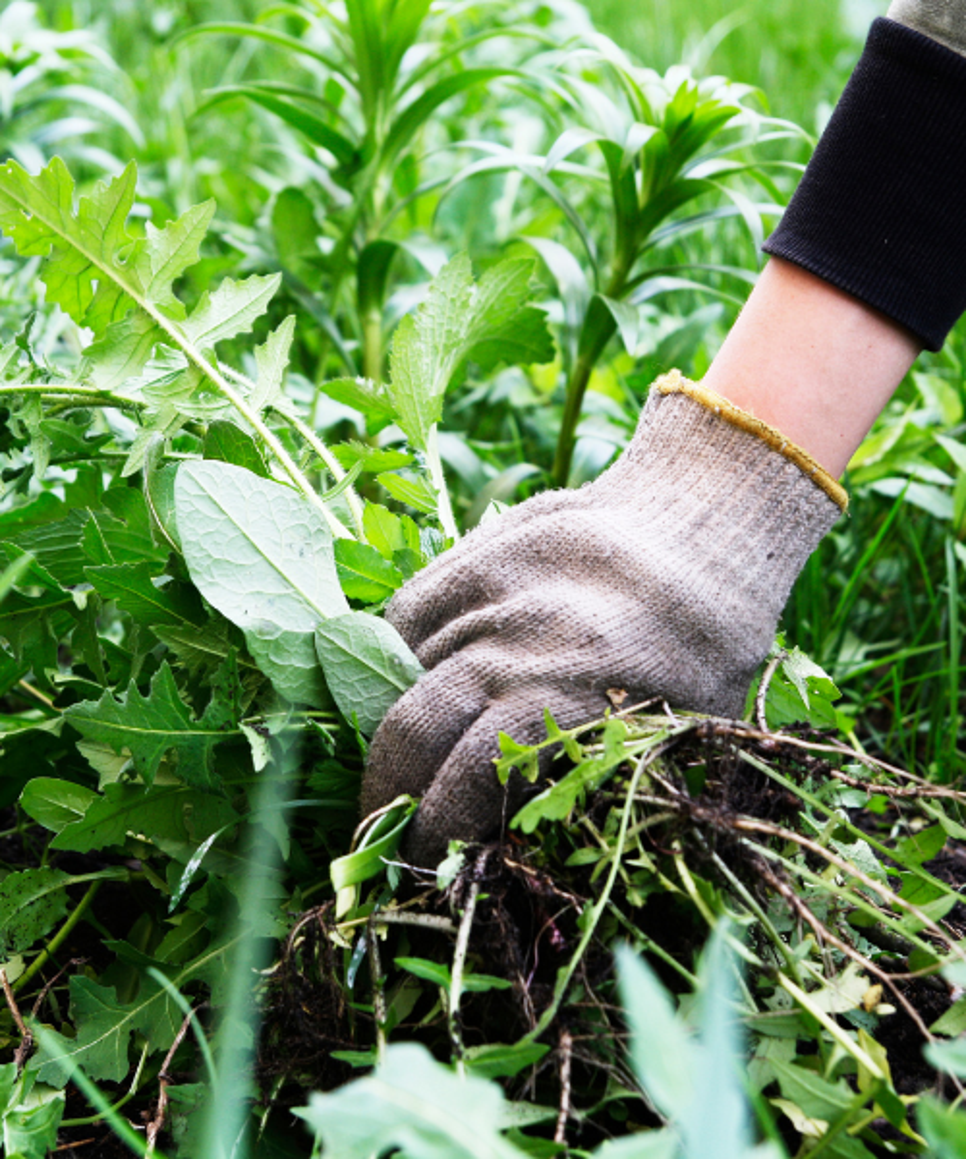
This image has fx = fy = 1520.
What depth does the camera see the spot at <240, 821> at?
0.553m
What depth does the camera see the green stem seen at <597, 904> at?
0.477m
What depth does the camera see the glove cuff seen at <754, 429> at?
0.563m
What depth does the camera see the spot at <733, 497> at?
0.560m
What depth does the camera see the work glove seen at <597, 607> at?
0.532m
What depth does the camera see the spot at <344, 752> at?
0.561m
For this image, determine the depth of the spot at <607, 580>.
0.541m
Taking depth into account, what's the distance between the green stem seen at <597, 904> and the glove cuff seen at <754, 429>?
0.191m
